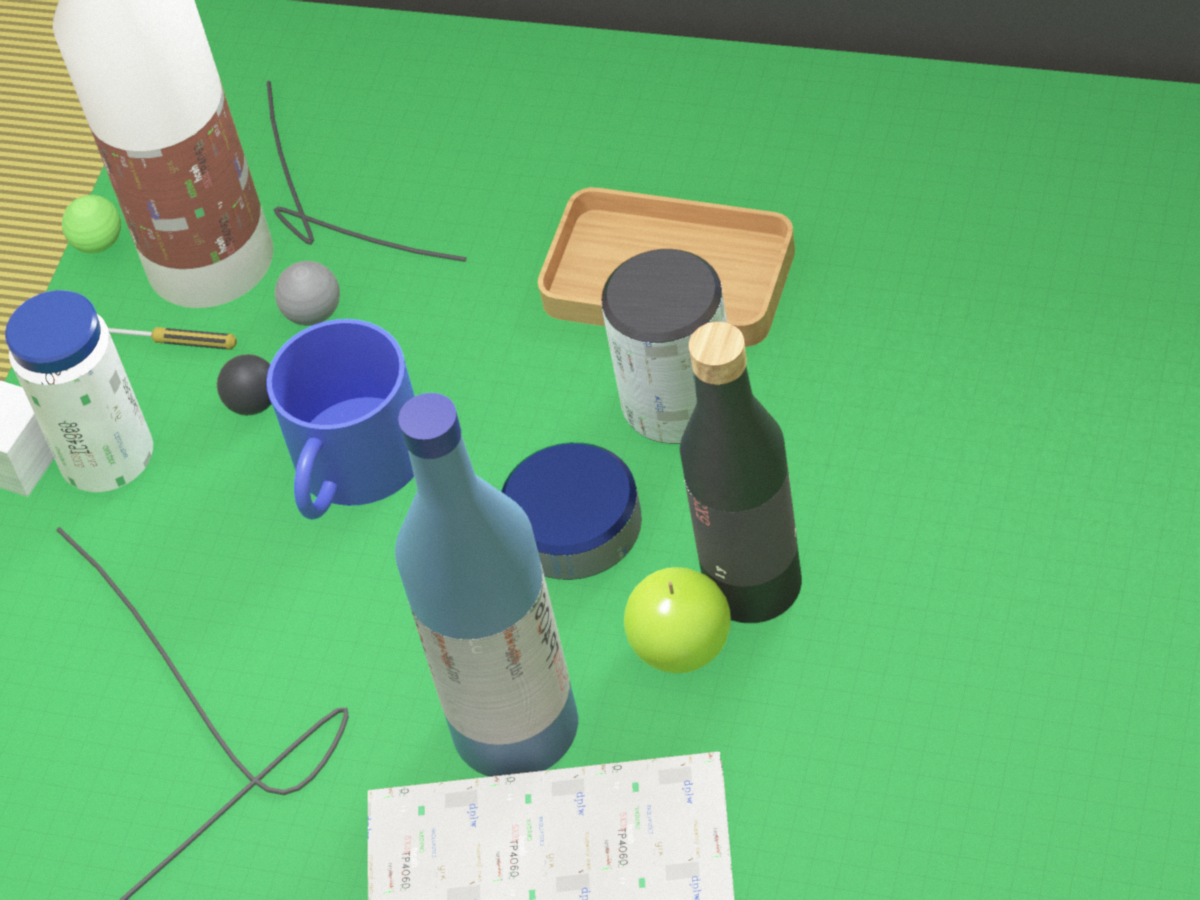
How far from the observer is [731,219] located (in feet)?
6.41

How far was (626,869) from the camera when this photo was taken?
5.460ft

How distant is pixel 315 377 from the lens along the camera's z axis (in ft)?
6.18

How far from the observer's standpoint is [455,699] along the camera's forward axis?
5.484 feet

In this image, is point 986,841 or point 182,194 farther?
point 182,194

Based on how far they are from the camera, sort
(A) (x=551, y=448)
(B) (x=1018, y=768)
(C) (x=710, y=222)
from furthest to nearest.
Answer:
(C) (x=710, y=222) → (A) (x=551, y=448) → (B) (x=1018, y=768)

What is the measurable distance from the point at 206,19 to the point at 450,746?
26.03 inches

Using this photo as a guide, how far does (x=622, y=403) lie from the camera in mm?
1862

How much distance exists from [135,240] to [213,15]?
265 mm

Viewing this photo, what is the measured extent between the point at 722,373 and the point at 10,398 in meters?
0.53

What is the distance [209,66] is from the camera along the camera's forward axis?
1.85m

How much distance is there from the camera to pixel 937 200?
195.6cm

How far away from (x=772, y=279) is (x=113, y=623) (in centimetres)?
47.2

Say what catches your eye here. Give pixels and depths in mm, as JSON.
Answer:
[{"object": "can", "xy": [659, 335], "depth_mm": 1776}]

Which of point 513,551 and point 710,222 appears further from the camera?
point 710,222

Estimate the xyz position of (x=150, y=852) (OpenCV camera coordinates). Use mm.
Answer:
(-263, 236, 1731)

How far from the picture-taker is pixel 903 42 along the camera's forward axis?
2059 millimetres

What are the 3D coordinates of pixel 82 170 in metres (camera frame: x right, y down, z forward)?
(-0.512, -0.276, 2.924)
